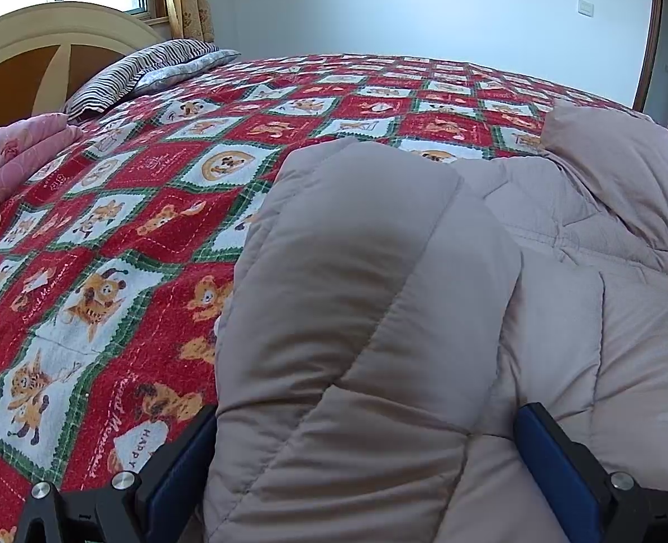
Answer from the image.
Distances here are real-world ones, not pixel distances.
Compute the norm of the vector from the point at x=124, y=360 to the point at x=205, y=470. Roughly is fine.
95 millimetres

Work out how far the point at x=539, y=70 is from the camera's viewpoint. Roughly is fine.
1459 millimetres

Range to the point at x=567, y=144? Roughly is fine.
193 millimetres

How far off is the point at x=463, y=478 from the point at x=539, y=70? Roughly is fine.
2153 millimetres

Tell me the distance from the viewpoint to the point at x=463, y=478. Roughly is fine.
77 millimetres

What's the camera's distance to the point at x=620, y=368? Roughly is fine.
88 millimetres

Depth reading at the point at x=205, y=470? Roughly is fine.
81 millimetres

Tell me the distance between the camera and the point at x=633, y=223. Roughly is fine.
153 millimetres

